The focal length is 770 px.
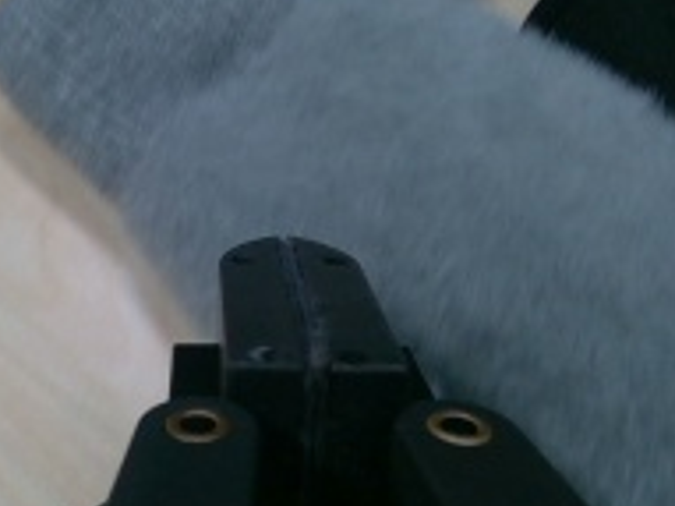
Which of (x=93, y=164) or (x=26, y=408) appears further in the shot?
(x=93, y=164)

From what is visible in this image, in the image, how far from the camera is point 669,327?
14.5 cm

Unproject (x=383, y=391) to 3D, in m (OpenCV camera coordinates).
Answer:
(0.004, 0.014, 0.080)

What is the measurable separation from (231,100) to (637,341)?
0.09 meters

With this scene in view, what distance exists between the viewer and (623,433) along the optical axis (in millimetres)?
114

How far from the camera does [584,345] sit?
13.3 cm

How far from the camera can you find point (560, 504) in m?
0.07

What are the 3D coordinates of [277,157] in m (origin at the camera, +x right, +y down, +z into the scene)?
(-0.013, -0.020, 0.162)

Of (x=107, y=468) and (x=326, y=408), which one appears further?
(x=107, y=468)

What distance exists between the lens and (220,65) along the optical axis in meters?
0.18

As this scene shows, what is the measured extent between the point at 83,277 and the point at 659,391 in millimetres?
117

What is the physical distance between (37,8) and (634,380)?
0.499 ft

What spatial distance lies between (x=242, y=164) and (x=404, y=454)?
0.10 metres

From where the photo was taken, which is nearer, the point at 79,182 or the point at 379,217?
the point at 379,217

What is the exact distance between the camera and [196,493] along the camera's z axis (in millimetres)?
62

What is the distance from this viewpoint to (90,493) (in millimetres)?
145

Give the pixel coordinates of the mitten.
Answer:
(556, 175)

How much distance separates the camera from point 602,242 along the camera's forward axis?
152 mm
